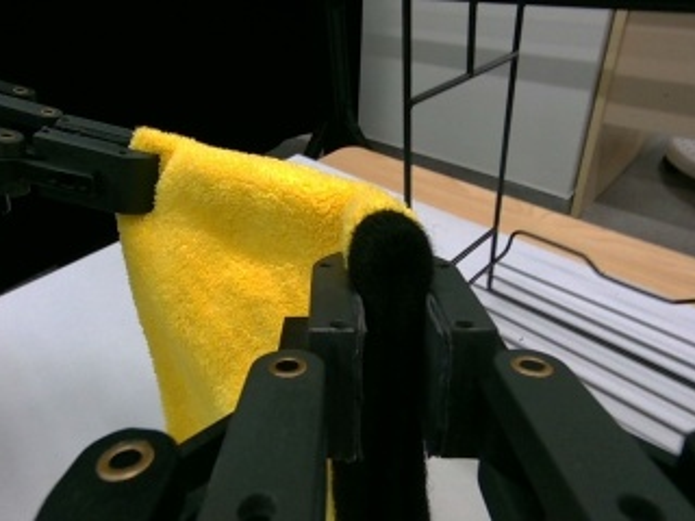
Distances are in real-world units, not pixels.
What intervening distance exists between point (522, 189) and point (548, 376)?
5.404 feet

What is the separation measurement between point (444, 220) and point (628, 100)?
1092 mm

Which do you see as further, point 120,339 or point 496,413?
point 120,339

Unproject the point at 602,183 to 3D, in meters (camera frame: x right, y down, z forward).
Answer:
(0.867, -0.263, 1.613)

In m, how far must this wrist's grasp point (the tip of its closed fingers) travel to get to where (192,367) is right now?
0.09

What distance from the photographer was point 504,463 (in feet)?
0.23

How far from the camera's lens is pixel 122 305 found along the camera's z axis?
0.42 m

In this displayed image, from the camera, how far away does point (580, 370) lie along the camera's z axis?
0.33m

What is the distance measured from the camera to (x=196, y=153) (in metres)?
0.17

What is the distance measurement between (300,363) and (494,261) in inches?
13.07

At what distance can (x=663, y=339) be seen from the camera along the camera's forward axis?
34.6 cm

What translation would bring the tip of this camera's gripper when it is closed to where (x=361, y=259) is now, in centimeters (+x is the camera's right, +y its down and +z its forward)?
(-0.4, -0.7, -2.6)

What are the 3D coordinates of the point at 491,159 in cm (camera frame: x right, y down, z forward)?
(48.6, -34.1, 159.9)

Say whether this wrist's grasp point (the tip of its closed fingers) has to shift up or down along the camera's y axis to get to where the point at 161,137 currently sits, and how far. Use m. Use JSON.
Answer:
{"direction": "up", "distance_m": 0.051}

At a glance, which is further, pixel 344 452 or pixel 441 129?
pixel 441 129

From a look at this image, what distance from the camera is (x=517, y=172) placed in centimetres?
157.6

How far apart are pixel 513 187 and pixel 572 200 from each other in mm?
195

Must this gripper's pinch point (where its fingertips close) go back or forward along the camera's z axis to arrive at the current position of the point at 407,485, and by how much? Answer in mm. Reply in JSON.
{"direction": "back", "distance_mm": 24}

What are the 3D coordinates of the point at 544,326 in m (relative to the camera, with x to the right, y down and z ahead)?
(0.151, 0.051, 0.364)

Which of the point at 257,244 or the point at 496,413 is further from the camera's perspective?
the point at 257,244

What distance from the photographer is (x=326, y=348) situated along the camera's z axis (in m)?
0.07

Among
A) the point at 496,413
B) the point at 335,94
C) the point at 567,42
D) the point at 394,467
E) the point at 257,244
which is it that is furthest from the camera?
the point at 335,94

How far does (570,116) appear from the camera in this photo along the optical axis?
4.479 ft

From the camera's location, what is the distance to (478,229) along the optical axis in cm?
47.4

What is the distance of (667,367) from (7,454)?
451 mm

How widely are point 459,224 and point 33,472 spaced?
40.5cm

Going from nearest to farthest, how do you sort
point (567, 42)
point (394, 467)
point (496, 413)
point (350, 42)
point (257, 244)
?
point (496, 413)
point (394, 467)
point (257, 244)
point (567, 42)
point (350, 42)
